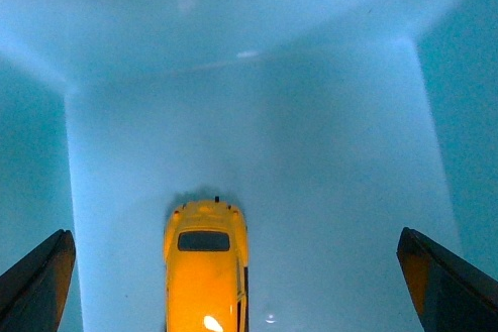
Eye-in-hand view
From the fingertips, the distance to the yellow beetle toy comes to 10 cm.
